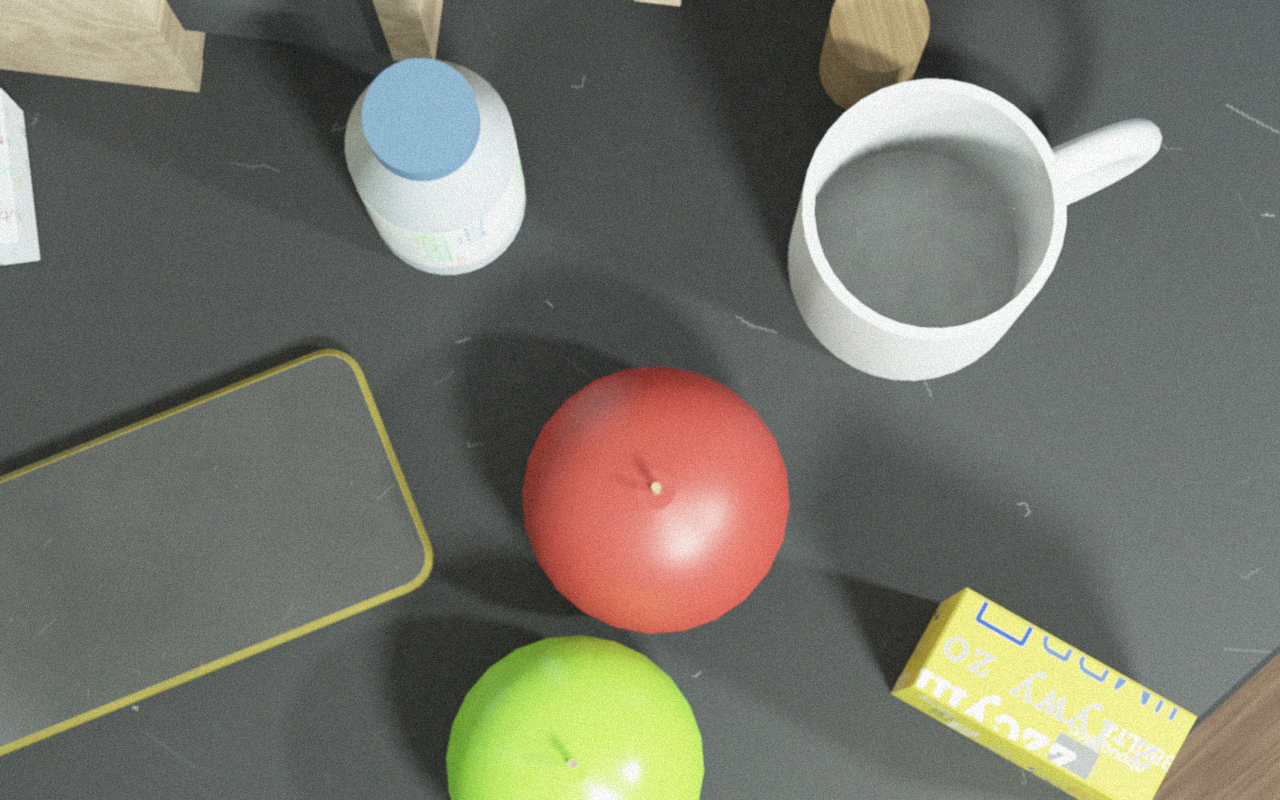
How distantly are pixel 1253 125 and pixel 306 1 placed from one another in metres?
0.282

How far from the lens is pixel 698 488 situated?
3.178 feet

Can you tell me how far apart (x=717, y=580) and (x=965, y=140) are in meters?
0.145

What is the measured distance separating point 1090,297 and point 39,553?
0.314m

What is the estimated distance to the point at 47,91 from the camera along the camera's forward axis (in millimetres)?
1049

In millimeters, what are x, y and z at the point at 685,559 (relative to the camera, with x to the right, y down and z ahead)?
(12, 43, 970)

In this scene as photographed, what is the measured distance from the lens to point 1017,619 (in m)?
0.948

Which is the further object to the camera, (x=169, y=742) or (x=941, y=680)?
(x=169, y=742)

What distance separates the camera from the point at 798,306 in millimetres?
1038

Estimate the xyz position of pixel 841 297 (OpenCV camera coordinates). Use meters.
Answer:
(0.053, -0.027, 0.945)

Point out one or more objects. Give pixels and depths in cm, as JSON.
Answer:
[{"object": "mug", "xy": [938, 223], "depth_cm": 104.0}, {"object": "box", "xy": [1041, 702], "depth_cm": 94.6}]

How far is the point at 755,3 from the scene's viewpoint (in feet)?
3.450

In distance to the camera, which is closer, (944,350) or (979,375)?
(944,350)

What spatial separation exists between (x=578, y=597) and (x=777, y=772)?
8.8 cm

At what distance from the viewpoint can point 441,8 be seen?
1.039m

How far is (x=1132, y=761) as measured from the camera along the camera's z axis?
0.944m

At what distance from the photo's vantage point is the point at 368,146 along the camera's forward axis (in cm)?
93.5
